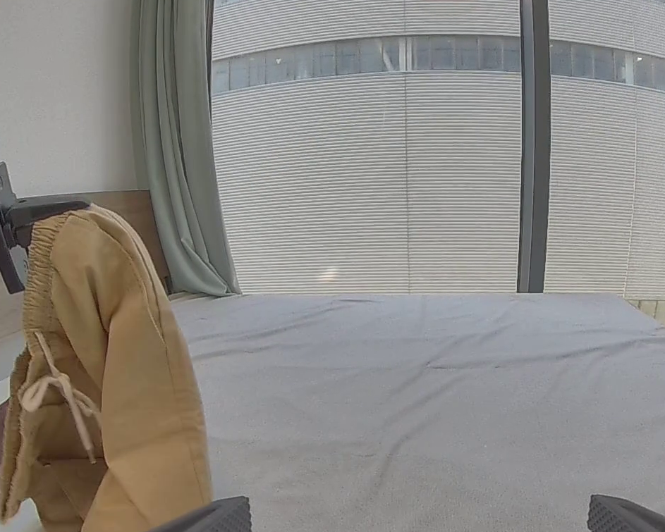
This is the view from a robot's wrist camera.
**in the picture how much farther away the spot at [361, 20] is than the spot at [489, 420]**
~3.0 ft

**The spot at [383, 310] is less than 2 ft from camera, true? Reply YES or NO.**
NO

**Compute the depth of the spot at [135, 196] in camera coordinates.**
~5.0 ft

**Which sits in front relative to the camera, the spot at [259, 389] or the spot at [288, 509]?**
the spot at [288, 509]

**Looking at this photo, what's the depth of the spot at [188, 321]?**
~4.1 ft

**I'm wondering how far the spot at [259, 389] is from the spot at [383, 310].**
~1.9 ft

